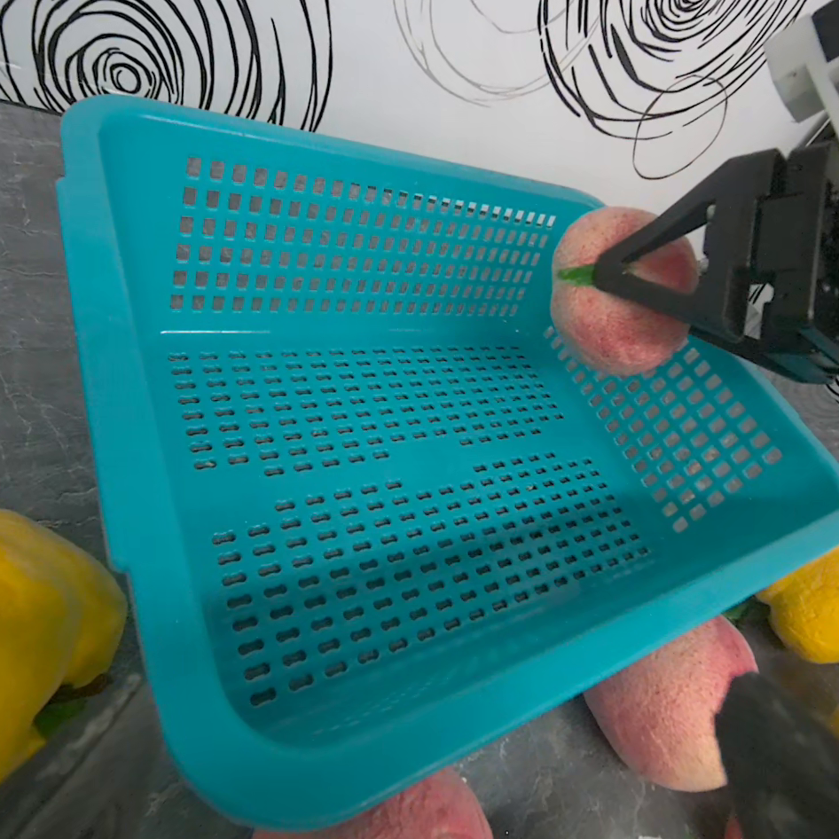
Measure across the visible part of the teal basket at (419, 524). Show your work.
Physical span ≈ 25.9 cm
Opposite edges: (240, 120), (557, 703)
Span in pixels = √((557 − 240)² + (703 − 120)²) = 664 px
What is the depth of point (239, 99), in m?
0.48
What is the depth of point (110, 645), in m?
0.18
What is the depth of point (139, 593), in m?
0.13
